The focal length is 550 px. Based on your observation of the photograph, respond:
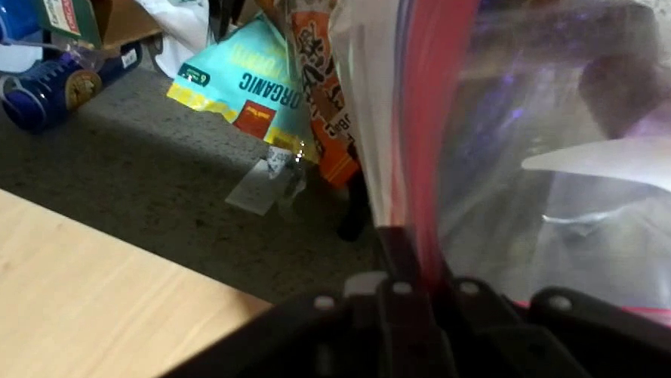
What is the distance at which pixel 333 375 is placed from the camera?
123mm

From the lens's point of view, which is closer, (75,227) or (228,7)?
(75,227)

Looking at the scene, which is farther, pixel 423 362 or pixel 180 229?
pixel 180 229

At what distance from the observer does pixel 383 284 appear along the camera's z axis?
130 mm

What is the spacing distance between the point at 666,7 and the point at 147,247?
28.31 inches

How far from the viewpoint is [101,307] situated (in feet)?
1.12

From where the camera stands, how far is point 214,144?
3.014 feet

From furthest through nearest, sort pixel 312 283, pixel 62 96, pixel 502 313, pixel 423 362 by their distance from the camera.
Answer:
pixel 62 96
pixel 312 283
pixel 502 313
pixel 423 362

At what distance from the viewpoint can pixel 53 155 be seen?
88.3 centimetres

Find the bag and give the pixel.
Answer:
(492, 231)

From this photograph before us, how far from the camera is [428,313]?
114 mm

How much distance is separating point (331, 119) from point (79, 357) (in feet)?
1.06

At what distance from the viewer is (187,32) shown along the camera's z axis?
687mm

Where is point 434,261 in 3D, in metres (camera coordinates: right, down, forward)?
(0.025, 0.019, 0.144)

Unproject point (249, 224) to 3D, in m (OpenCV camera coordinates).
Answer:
(-0.126, 0.052, 0.800)

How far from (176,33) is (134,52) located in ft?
1.30

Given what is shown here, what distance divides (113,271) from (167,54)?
0.74 m

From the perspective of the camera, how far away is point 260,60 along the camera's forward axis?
2.208 feet
